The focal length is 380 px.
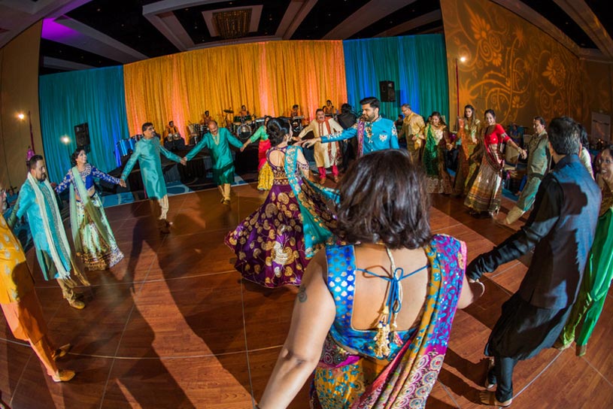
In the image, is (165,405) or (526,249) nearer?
(526,249)

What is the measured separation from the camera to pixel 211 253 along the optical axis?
455cm

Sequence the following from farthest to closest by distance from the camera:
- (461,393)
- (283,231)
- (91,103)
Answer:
(91,103) → (283,231) → (461,393)

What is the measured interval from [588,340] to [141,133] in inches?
461

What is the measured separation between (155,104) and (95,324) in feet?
32.5

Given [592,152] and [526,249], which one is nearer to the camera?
[526,249]

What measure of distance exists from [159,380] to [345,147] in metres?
6.62

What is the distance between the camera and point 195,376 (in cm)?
263

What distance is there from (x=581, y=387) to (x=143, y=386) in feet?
9.10

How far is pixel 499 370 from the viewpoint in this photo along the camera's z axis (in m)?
2.06

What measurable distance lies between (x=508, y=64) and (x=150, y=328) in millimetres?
6834

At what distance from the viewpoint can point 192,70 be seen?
482 inches

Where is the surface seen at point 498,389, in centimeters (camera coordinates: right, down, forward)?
(107, 103, 212)

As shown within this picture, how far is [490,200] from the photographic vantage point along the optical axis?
496cm

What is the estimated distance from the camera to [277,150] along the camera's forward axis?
142 inches

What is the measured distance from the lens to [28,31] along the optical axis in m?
5.31

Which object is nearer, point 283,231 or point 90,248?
point 283,231

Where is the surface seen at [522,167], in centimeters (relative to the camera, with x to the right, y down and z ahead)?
(362, -62, 638)

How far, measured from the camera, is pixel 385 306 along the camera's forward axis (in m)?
0.99

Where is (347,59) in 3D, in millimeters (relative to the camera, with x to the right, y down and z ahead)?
(1324, -4743, 12398)

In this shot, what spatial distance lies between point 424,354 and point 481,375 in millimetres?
1723

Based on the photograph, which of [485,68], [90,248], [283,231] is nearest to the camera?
[283,231]

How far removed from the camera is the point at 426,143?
6152 mm
